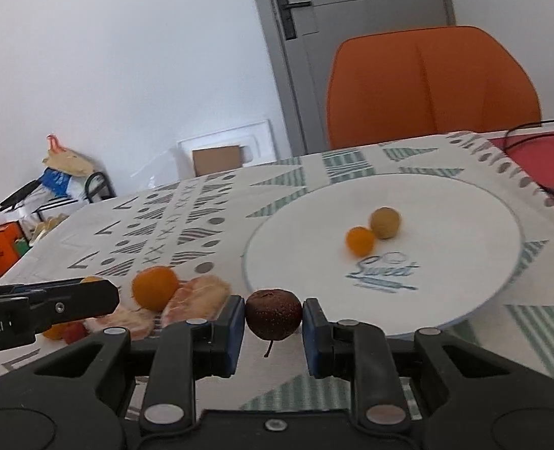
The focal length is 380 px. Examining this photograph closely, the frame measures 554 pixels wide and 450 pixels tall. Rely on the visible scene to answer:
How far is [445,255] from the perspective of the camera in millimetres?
268

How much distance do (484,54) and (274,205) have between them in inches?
23.93

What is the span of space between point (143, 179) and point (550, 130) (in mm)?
1654

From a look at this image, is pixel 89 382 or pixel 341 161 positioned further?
pixel 341 161

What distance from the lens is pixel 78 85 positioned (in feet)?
5.395

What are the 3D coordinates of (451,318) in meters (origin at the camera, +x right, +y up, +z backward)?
(0.092, -0.050, -0.180)

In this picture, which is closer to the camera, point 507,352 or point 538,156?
point 507,352

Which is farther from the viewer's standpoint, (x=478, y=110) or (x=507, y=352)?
(x=478, y=110)

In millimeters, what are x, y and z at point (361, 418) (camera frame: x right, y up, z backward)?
(14, -33, -57)

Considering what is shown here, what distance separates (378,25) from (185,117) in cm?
98.9

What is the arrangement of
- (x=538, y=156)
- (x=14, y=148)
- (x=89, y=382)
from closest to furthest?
(x=89, y=382) < (x=538, y=156) < (x=14, y=148)

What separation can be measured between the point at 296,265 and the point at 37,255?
0.411 metres

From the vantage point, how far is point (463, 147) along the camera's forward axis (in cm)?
44.1

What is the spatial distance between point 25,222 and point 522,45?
2.485 m

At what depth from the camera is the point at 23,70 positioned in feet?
5.231

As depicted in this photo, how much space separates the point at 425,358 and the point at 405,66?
0.774m

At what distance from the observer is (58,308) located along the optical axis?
14.7 cm

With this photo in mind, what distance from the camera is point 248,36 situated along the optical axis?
1520 millimetres

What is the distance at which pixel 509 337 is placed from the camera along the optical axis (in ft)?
0.635

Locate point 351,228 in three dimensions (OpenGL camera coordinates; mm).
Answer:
(60, -3, -302)

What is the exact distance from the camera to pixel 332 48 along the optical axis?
4.985ft

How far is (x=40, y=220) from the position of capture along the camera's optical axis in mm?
1854

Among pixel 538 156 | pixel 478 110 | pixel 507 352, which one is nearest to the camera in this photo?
pixel 507 352
